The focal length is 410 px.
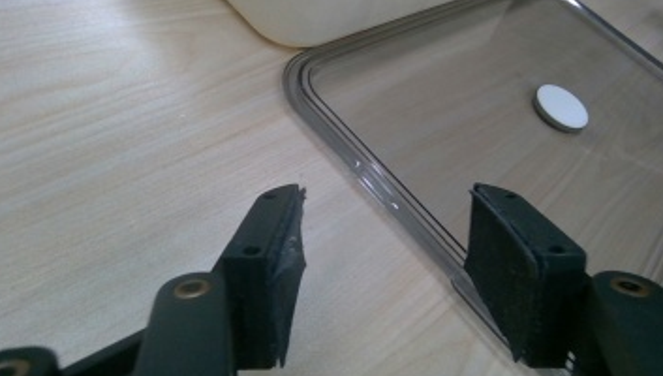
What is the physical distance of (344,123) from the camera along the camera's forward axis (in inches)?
7.69

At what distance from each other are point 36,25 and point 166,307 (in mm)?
176

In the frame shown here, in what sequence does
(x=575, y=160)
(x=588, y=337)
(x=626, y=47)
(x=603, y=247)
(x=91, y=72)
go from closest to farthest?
(x=588, y=337)
(x=91, y=72)
(x=603, y=247)
(x=575, y=160)
(x=626, y=47)

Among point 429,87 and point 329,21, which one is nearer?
point 329,21

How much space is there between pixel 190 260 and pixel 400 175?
97 millimetres

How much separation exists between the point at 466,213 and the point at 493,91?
0.098 metres

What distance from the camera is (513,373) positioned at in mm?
150

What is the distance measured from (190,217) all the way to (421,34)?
0.185m

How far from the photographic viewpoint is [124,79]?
0.577 ft

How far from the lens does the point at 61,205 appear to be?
0.141 m

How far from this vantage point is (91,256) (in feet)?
0.443

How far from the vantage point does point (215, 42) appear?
0.202 meters

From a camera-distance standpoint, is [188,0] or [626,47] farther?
[626,47]

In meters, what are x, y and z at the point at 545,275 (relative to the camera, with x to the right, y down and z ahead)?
(0.037, 0.015, 0.068)

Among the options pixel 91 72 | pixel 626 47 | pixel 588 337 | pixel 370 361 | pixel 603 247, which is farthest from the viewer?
pixel 626 47

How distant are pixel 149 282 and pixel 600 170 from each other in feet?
0.790

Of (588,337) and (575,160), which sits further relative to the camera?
(575,160)

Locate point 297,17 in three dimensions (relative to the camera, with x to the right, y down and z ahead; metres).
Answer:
(-0.016, -0.081, 0.195)

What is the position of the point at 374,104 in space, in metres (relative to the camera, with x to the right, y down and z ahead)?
(0.022, -0.043, 0.209)

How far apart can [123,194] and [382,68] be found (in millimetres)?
146

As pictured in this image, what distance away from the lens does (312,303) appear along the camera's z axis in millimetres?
145

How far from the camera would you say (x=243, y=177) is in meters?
0.165

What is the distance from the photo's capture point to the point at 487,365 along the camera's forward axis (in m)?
0.149
